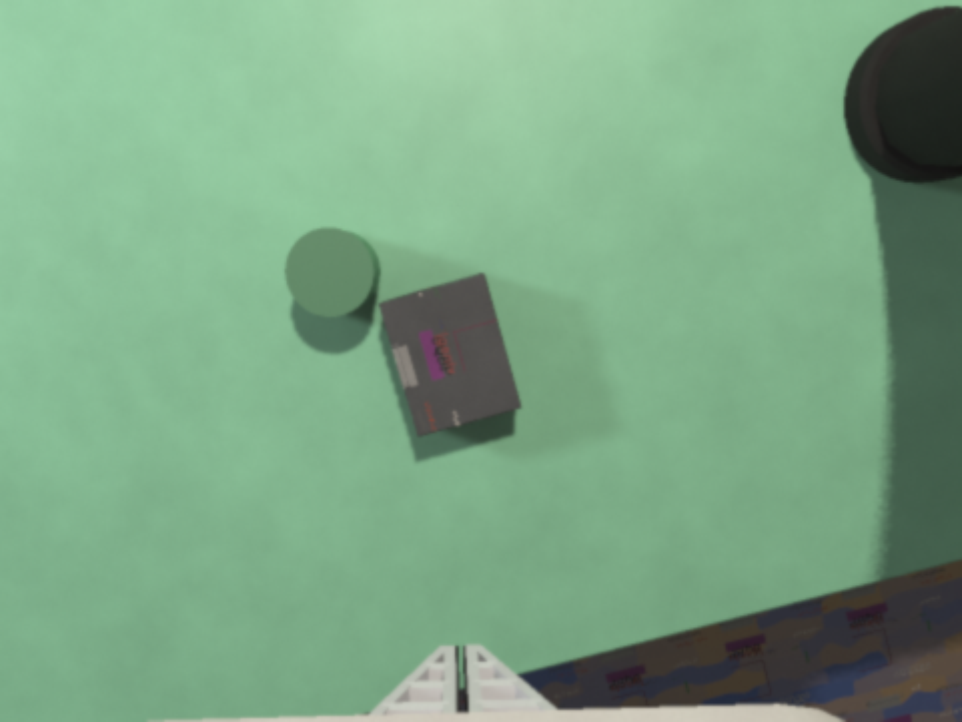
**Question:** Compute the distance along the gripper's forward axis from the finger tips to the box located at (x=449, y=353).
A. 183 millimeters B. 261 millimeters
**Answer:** B

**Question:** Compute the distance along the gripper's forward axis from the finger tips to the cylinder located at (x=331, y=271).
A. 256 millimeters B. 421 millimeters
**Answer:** A

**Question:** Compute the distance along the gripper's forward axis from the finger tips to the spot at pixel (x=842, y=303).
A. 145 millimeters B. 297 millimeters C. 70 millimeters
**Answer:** B

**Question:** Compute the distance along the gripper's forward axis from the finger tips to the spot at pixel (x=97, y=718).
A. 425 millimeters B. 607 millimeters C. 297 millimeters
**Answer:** C

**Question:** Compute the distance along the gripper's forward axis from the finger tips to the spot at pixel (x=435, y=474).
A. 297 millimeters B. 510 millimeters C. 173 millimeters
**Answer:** A

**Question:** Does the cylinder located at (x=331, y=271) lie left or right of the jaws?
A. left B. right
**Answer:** A

